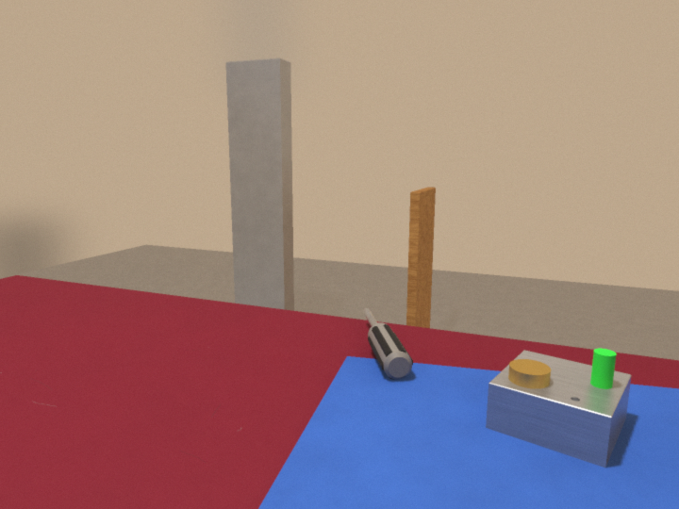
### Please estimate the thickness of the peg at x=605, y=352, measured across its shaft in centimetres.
1.3 cm

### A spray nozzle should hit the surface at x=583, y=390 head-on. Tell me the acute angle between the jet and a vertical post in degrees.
0°

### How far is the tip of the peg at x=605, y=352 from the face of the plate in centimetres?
2.3 cm

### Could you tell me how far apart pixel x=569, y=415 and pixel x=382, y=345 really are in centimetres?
16.3 cm

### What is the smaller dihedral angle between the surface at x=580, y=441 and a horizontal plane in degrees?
90°

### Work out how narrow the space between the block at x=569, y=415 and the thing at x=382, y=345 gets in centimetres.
7.7 cm

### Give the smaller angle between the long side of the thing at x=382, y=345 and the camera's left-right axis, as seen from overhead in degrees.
83°

